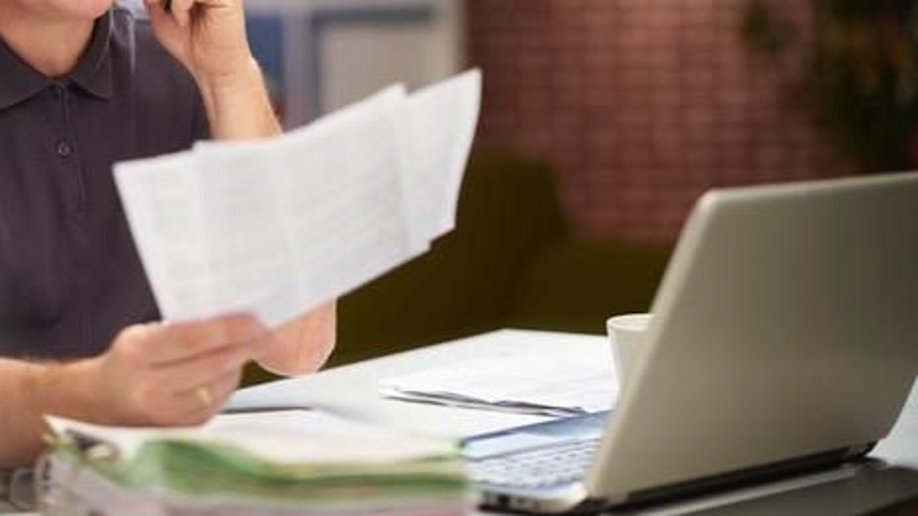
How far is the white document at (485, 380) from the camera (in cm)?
259.3
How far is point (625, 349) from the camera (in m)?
2.374
